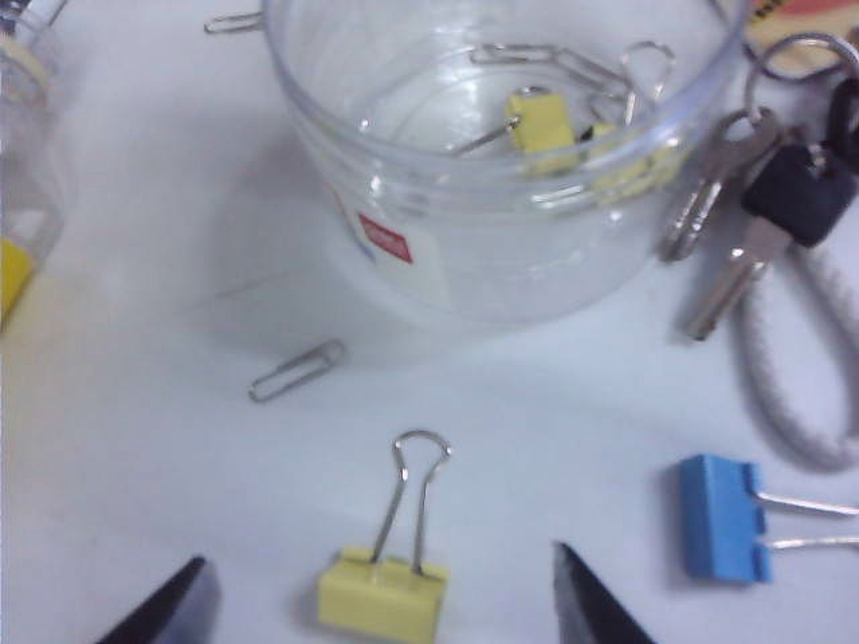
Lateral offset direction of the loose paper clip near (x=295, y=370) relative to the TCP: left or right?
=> Left.
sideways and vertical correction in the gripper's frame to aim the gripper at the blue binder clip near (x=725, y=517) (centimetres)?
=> 7.0 centimetres right; 2.1 centimetres down.
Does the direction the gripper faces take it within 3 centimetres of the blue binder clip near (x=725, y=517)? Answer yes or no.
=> No.
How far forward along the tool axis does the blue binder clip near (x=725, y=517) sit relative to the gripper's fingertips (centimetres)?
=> ~3.1 centimetres.
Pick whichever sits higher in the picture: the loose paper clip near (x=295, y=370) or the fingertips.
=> The loose paper clip near (x=295, y=370).
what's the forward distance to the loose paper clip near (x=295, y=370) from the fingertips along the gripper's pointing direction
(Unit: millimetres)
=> ~74 millimetres.
